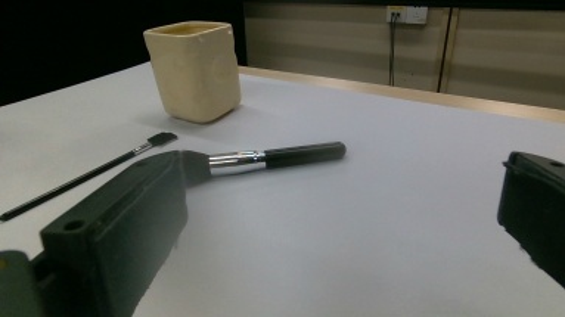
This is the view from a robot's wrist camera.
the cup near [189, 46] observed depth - 34.6 cm
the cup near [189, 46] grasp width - 9.6 cm
